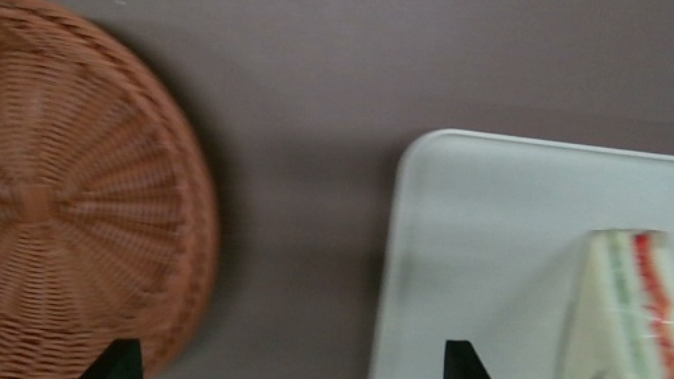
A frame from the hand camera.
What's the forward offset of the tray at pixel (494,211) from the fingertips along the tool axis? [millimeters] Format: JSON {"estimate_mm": 205}
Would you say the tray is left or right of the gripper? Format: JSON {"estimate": "right"}
